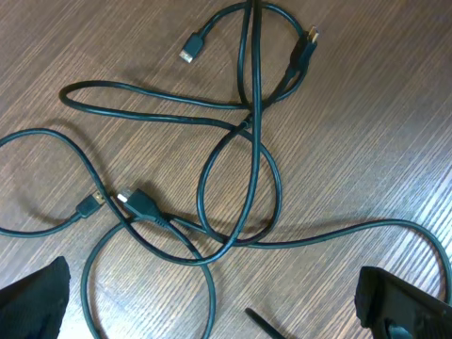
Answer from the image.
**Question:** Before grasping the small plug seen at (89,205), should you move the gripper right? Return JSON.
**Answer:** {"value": false}

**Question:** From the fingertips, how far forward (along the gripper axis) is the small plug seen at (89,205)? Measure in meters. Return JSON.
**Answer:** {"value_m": 0.174}

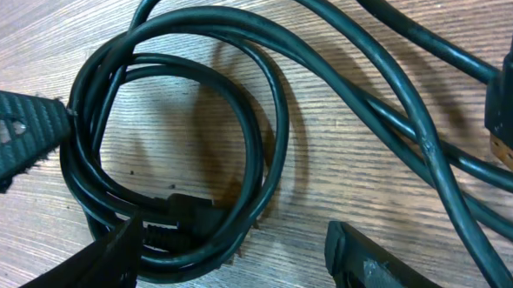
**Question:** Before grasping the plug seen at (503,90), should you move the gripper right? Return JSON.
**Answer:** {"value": true}

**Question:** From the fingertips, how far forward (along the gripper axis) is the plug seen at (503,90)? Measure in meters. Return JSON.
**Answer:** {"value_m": 0.007}

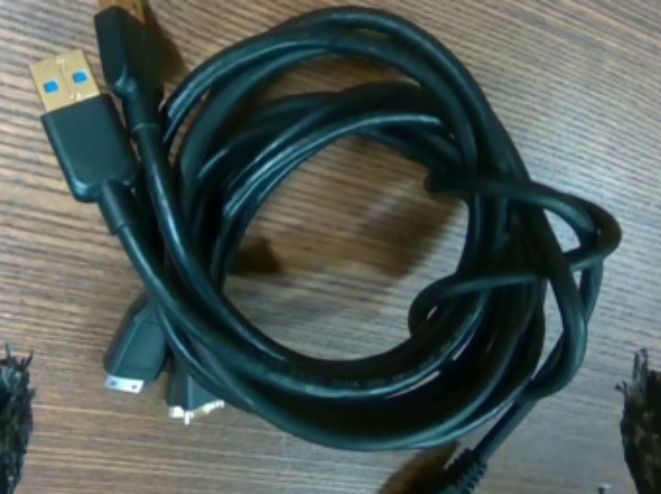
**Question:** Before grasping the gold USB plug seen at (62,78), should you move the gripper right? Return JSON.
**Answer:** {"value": false}

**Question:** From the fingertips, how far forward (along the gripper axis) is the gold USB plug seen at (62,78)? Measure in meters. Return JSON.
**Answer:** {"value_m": 0.056}

